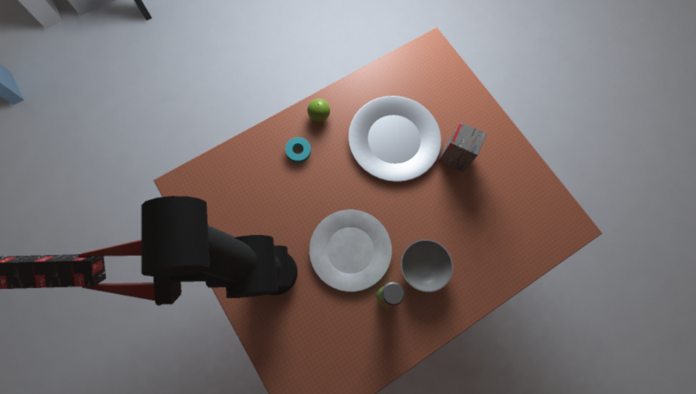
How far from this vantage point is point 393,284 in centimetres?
97.3

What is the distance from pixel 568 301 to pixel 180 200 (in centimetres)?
173.4

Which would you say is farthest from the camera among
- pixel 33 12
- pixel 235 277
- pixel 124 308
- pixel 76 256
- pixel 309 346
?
pixel 33 12

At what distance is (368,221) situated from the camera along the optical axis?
1.139 metres

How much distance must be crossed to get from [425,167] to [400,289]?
0.376 m

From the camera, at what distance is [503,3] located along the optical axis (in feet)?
7.258

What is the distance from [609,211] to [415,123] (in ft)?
4.009

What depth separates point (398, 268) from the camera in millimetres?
1117

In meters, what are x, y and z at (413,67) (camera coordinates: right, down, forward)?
(0.198, -0.393, 1.292)

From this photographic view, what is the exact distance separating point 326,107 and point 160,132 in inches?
43.31

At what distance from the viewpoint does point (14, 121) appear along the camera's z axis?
6.335 ft

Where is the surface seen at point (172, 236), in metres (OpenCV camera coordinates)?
(-0.228, 0.051, 0.549)

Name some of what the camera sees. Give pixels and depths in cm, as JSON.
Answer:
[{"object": "plate", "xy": [350, 250], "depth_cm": 112.2}, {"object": "box", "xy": [47, 271], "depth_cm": 70.1}]

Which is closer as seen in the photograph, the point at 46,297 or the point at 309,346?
the point at 309,346

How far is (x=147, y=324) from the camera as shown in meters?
1.703

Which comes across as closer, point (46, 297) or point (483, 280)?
point (483, 280)

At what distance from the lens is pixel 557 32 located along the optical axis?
2.172 meters

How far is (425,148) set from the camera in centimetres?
120.8
